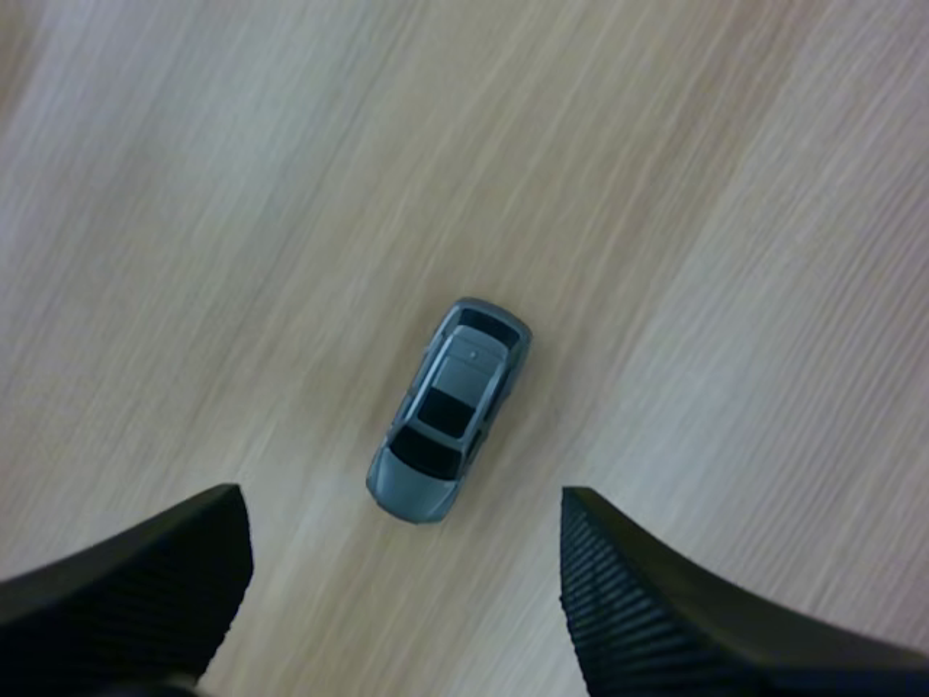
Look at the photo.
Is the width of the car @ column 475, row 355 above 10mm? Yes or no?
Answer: yes
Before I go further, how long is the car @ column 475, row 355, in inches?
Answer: 2.7in
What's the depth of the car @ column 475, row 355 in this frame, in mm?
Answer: 154mm
